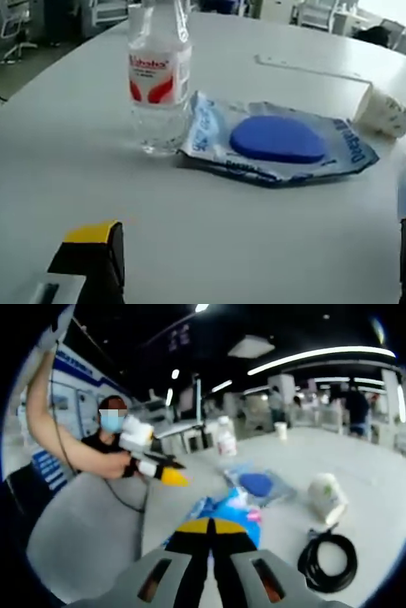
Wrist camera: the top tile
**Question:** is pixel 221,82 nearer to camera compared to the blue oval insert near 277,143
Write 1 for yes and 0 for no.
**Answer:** 0

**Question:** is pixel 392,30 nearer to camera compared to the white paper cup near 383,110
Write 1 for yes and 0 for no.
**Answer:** 0

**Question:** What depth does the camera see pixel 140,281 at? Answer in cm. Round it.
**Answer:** Depth: 16 cm.

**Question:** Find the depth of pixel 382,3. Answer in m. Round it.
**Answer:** Maybe 2.45 m.

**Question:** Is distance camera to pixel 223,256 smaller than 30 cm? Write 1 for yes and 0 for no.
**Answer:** 1

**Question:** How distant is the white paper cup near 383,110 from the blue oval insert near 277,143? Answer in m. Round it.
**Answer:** Around 0.18 m.

